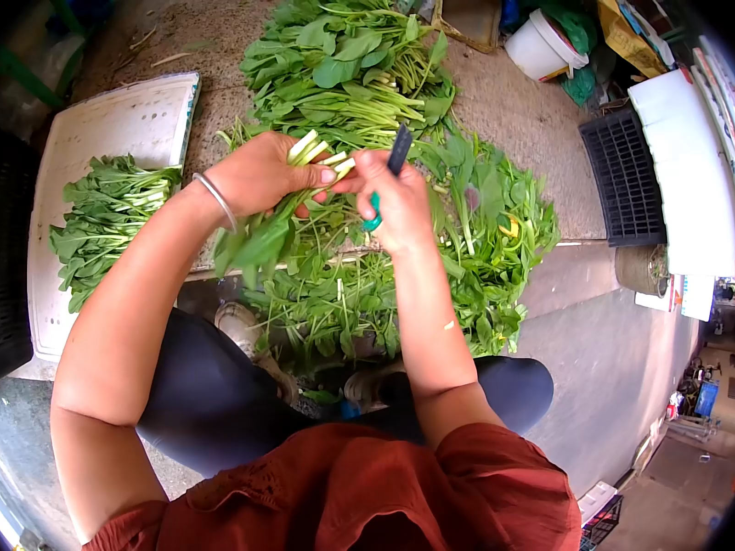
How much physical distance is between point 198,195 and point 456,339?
29.2 centimetres

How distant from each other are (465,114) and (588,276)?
2.641 ft

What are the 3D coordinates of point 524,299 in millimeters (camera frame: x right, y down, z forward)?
(495, 70, 793)

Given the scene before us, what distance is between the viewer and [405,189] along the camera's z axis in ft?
0.849

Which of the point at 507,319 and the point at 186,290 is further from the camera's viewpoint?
the point at 507,319

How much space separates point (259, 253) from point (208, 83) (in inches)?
18.00

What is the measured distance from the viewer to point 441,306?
302 millimetres

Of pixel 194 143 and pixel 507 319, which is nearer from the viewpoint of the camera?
pixel 194 143

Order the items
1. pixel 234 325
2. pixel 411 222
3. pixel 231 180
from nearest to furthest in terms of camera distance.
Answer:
1. pixel 231 180
2. pixel 411 222
3. pixel 234 325

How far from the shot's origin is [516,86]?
624 millimetres

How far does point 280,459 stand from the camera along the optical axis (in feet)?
0.716

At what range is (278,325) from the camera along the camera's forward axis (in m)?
0.573

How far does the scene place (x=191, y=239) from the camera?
0.170 metres

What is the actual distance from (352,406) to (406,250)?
561mm

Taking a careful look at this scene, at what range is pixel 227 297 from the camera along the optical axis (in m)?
0.562

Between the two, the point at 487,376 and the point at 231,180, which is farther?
the point at 487,376

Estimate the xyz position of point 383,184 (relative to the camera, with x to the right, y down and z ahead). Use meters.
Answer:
(0.015, -0.084, 0.253)

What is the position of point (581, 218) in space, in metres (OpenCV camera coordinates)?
(0.676, -0.186, 0.690)

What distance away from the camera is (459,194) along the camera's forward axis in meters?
0.527

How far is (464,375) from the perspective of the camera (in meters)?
0.312

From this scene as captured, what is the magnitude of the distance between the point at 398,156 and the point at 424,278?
12.7 centimetres

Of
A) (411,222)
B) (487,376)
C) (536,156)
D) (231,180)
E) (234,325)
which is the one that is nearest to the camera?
(231,180)

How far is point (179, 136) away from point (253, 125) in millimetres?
138
